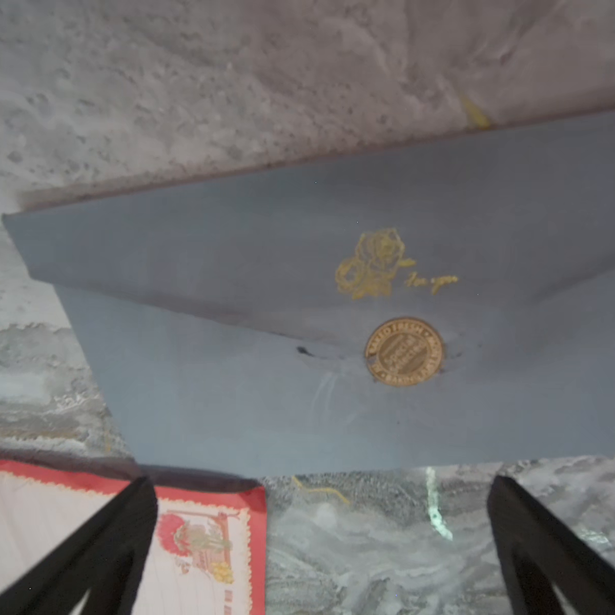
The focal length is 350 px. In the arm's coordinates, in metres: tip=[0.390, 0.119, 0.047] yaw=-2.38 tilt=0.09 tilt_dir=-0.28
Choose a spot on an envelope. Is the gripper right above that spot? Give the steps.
Envelope: pixel (582, 252)
Spot straight below the gripper: (325, 411)
Gap right in the picture ≈ 0.072 m
Gap up in the picture ≈ 0.058 m
Picture right, in the arm's axes = (cos(yaw), sin(yaw)) = (cos(-2.38), sin(-2.38)) = (-0.724, -0.690)
Picture up, in the arm's axes = (-sin(yaw), cos(yaw)) = (0.690, -0.724)
Move = gap right × picture right + gap up × picture up = 0.072 × (-0.724, -0.690) + 0.058 × (0.690, -0.724) = (-0.012, -0.092) m
New position = tip + move = (0.390, 0.119) + (-0.012, -0.092) = (0.378, 0.027) m
Distance to move = √((-0.012)² + (-0.092)²) = 0.093 m
Lined up (within 0.02 m)? 0.093 ≥ 0.02, so no
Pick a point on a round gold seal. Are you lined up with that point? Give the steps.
Round gold seal: pixel (405, 349)
Spot straight below the gripper: (325, 411)
Gap right in the picture ≈ 0.026 m
Gap up in the picture ≈ 0.026 m
Picture right, in the arm's axes = (cos(yaw), sin(yaw)) = (cos(-2.38), sin(-2.38)) = (-0.724, -0.690)
Picture up, in the arm's axes = (-sin(yaw), cos(yaw)) = (0.690, -0.724)
Move = gap right × picture right + gap up × picture up = 0.026 × (-0.724, -0.690) + 0.026 × (0.690, -0.724) = (-0.001, -0.037) m
New position = tip + move = (0.390, 0.119) + (-0.001, -0.037) = (0.389, 0.082) m
Distance to move = √((-0.001)² + (-0.037)²) = 0.037 m
Lined up (within 0.02 m)? 0.037 ≥ 0.02, so no
